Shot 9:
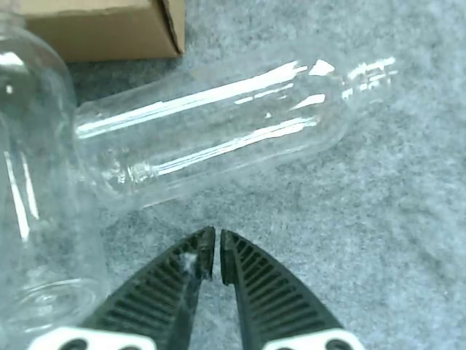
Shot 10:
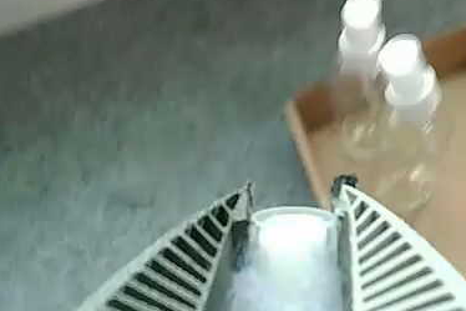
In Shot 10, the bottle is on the right.
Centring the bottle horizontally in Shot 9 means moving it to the right.
